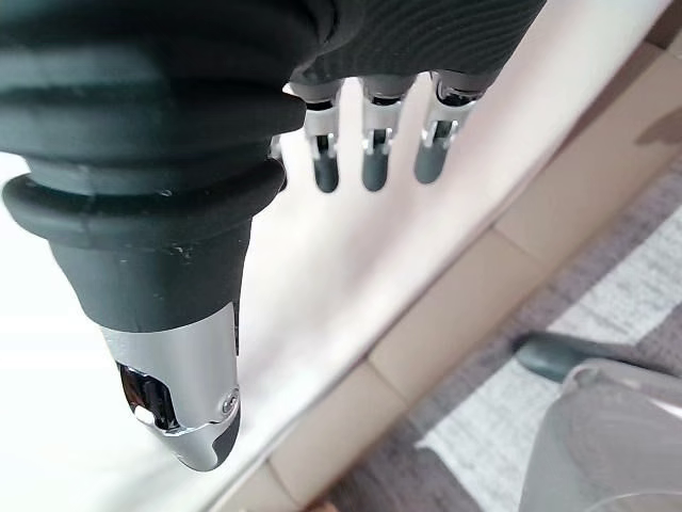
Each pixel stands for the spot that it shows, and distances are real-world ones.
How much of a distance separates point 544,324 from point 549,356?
56mm

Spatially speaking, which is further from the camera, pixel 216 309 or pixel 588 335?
pixel 588 335

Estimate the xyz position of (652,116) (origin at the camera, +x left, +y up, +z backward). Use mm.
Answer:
(-304, 145, -309)

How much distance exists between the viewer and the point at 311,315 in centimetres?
33.3

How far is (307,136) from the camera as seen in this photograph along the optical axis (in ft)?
0.508

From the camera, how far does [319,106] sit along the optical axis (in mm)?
138

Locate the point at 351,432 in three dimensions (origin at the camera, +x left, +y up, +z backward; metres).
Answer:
(-0.029, -0.197, -0.411)

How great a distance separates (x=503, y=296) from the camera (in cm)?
35.3

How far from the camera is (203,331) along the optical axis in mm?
63

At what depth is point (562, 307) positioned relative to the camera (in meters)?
0.527

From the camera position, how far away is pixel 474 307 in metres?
0.360

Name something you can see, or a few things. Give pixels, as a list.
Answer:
- beige bedcover [426, 256]

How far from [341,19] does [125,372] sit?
8.0 centimetres

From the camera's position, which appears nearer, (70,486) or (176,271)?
(176,271)

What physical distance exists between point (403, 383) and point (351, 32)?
37.1 cm

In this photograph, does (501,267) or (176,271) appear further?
(501,267)

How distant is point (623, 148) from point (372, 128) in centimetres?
30.8

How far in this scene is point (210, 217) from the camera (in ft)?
0.169
